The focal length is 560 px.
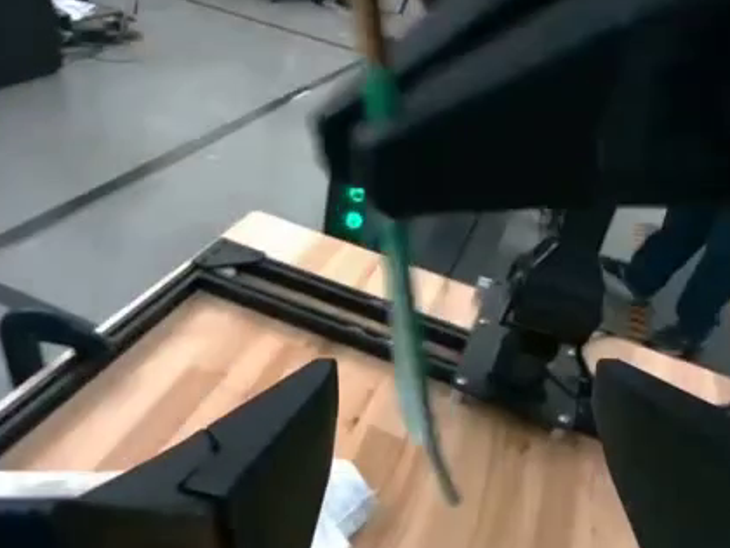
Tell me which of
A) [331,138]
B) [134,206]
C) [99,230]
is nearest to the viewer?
[331,138]

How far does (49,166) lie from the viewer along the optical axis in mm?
2601

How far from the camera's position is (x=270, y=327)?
0.621 meters

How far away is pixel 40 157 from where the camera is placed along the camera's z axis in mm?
2648

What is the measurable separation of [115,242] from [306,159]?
1.182 meters

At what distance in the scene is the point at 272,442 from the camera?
2.76 inches

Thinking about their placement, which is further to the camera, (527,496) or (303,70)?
(303,70)

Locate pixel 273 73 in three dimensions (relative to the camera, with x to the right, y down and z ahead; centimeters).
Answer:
(-62.6, -140.1, 407.7)

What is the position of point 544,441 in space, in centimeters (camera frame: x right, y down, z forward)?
(17.9, 16.6, 53.8)

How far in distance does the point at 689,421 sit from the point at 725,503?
0.013 meters

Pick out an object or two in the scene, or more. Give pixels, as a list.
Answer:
- handle (397, 303)

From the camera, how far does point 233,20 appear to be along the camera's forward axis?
485.5 cm

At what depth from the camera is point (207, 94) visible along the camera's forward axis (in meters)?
3.573

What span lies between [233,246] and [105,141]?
2.501 metres

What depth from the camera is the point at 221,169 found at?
9.271 feet

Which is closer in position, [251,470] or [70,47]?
[251,470]

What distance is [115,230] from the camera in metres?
2.265

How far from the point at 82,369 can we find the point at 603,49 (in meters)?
0.542
